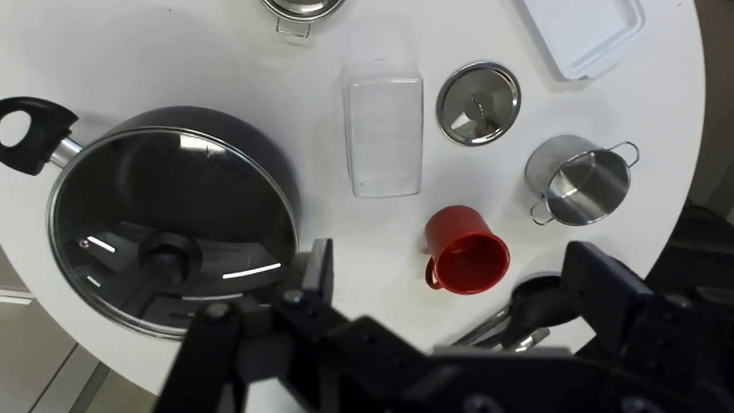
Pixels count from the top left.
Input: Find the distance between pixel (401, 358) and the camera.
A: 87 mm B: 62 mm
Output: A
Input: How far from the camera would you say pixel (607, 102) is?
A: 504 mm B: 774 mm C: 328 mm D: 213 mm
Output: A
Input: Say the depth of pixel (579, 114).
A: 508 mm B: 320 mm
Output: A
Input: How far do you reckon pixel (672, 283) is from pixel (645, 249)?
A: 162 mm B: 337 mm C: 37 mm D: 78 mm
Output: B
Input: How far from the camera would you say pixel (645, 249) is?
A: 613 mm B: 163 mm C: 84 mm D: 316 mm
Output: A
